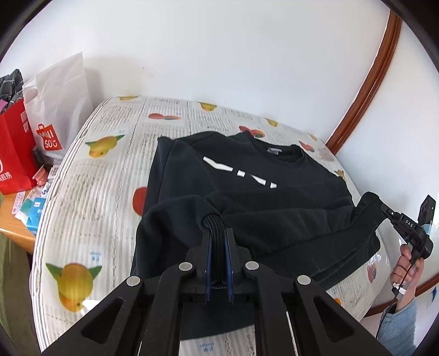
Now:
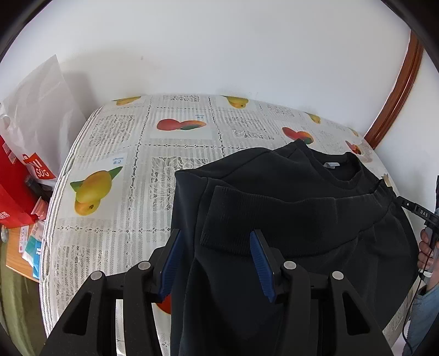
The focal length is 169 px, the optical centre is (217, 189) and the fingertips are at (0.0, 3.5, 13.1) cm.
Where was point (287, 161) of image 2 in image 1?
[232, 141]
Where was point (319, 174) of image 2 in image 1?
[259, 152]
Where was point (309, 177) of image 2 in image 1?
[250, 153]
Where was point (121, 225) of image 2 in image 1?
[120, 165]
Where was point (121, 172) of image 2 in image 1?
[123, 138]
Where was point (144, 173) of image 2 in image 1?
[137, 140]
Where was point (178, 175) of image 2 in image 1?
[159, 139]
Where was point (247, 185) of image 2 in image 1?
[201, 150]
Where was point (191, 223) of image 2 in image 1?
[163, 161]
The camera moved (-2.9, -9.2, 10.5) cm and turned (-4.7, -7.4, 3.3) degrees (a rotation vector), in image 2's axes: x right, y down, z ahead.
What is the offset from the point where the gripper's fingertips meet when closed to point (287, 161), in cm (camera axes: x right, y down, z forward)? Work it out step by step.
In image 1: (232, 141)
Lens distortion: small
Without the rotation = (232, 141) rotated by (4.7, 7.4, -3.3) degrees = (252, 123)
Parallax in y = 123 − 161 = -38 px
Pixels from centre = 123 − 189 = -66 px
Depth = (focal length × move down − pixels from centre × move ahead) / parallax = (169 × (-9.2) − (-66) × 10.5) / (-38) = (-1554.8 − (-693)) / (-38) = -861.8 / (-38) = 22.7 cm
Right of the camera ≈ 10.2 cm
Down from the camera ≈ -4.1 cm
Offset = (right, down, depth) − fingertips = (10.2, -4.1, 22.7) − (0.0, 3.5, 13.1) = (10.2, -7.6, 9.6) cm
Between the fingers? no
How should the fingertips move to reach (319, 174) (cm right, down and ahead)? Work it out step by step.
In image 1: (259, 152)
Lens distortion: large, but it mostly cancels out here
Without the rotation = (259, 152) rotated by (4.7, 7.4, -3.3) degrees = (282, 132)
Parallax in y = 132 − 174 = -42 px
Pixels from centre = 132 − 189 = -57 px
Depth = (focal length × move down − pixels from centre × move ahead) / parallax = (169 × (-9.2) − (-57) × 10.5) / (-42) = (-1554.8 − (-598.5)) / (-42) = -956.3 / (-42) = 22.8 cm
Right of the camera ≈ 15.9 cm
Down from the camera ≈ -2.4 cm
Offset = (right, down, depth) − fingertips = (15.9, -2.4, 22.8) − (0.0, 3.5, 13.1) = (15.9, -5.9, 9.7) cm
Between the fingers? no
